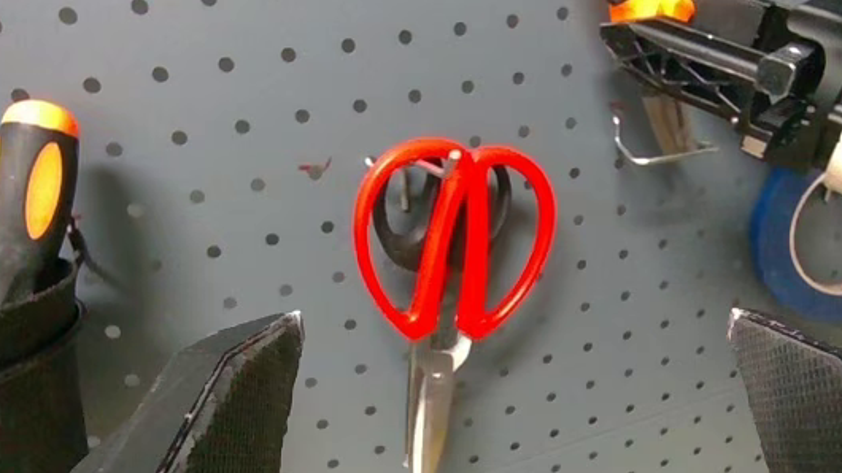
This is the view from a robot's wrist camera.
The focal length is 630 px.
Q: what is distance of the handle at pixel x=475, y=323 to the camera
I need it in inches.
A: Depth: 10.6 inches.
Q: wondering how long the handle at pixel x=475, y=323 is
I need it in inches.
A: Estimated 3.0 inches.
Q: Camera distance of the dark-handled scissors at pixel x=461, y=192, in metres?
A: I'd say 0.248 metres.
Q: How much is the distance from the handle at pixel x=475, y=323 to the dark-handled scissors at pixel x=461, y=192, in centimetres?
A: Around 5.8 centimetres, point to point.
